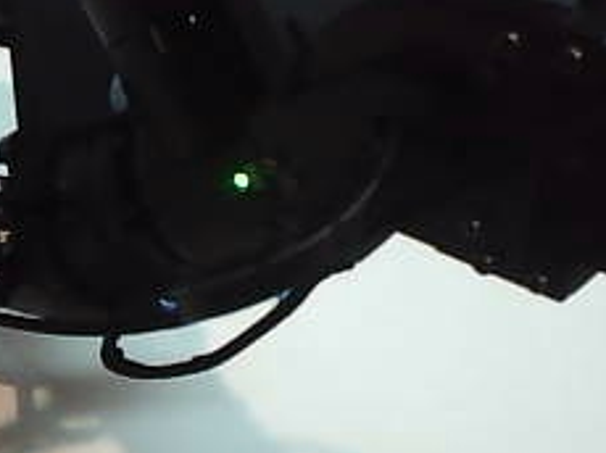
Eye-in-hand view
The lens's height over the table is 16.8 inches.
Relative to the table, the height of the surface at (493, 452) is 0.0 inches.
